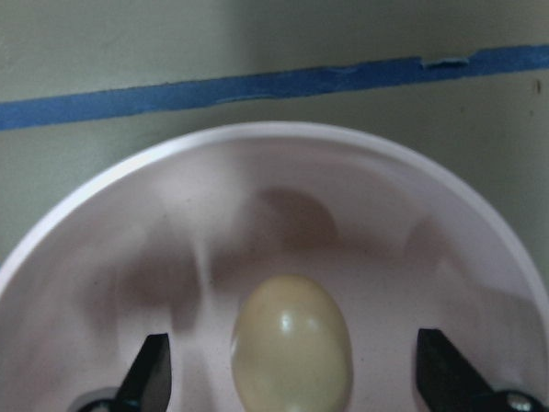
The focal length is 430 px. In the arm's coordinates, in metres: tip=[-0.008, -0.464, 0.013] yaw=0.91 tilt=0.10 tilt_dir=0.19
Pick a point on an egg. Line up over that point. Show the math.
Egg: pixel (291, 342)
Spot straight below the gripper: (290, 345)
Gap right in the picture ≈ -0.002 m
Gap up in the picture ≈ 0.010 m
Picture right, in the arm's axes = (cos(yaw), sin(yaw)) = (cos(0.91), sin(0.91)) = (0.614, 0.790)
Picture up, in the arm's axes = (-sin(yaw), cos(yaw)) = (-0.790, 0.614)
Move = gap right × picture right + gap up × picture up = -0.002 × (0.614, 0.790) + 0.010 × (-0.790, 0.614) = (-0.009, 0.005) m
Target = tip + move = (-0.008, -0.464) + (-0.009, 0.005) = (-0.017, -0.459) m
Length of the move = √((-0.009)² + 0.005²) = 0.010 m
Already lined up (within 0.02 m)? 0.010 < 0.02, so yes
